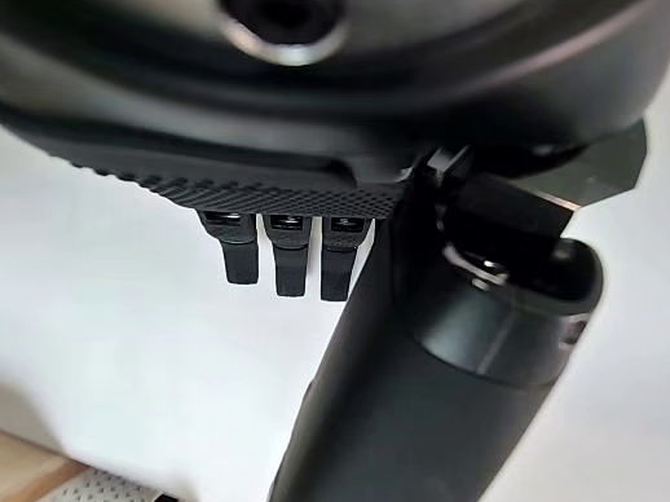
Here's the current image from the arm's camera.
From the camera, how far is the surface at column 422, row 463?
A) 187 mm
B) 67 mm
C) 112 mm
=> B
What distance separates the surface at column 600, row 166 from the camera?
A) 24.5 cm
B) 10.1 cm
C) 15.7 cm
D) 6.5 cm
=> D
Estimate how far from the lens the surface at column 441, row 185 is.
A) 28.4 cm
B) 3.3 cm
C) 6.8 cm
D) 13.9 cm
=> C
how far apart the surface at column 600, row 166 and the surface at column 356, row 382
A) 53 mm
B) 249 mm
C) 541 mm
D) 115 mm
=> A
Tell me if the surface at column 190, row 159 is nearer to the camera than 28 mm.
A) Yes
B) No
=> B
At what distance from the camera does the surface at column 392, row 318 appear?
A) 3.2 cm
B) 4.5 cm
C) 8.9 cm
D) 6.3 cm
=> D
